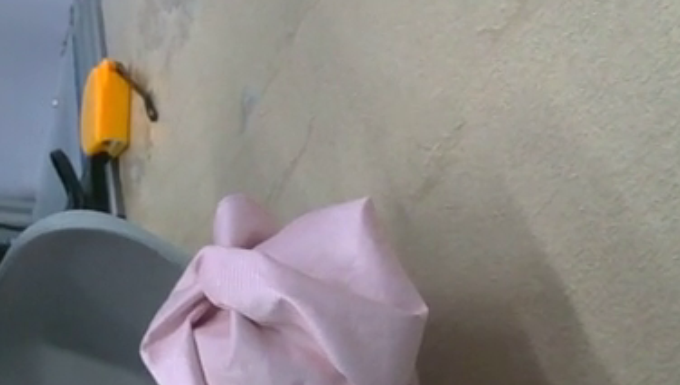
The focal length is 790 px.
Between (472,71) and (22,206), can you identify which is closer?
(472,71)

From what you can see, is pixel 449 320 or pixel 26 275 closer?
pixel 449 320

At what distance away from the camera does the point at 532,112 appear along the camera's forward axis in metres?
0.162

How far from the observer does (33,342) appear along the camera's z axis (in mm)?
251

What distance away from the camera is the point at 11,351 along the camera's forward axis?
250 mm

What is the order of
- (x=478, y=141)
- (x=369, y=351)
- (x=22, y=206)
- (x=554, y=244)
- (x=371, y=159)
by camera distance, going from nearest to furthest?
(x=369, y=351) → (x=554, y=244) → (x=478, y=141) → (x=371, y=159) → (x=22, y=206)

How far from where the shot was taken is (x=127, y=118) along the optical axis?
1.613 ft

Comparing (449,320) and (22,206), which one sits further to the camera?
(22,206)

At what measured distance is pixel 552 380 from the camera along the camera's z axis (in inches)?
5.85

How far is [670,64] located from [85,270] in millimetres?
167

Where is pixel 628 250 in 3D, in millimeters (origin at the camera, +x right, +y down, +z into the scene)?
(50, 10, 136)

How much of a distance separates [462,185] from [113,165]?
0.378 m

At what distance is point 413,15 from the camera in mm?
208

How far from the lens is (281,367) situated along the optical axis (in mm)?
123

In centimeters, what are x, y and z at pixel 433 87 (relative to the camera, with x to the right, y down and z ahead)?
(2.3, -2.6, 19.6)

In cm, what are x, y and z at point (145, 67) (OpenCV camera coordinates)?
(-11.6, -7.4, 47.2)

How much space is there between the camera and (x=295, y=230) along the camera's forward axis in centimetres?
14.4

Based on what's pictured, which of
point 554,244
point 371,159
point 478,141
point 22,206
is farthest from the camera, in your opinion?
point 22,206

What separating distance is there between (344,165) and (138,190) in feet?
0.837

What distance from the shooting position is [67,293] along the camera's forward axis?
23.8 centimetres

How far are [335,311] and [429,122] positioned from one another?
0.276 ft

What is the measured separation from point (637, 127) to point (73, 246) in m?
0.155

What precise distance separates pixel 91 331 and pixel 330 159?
9.5cm
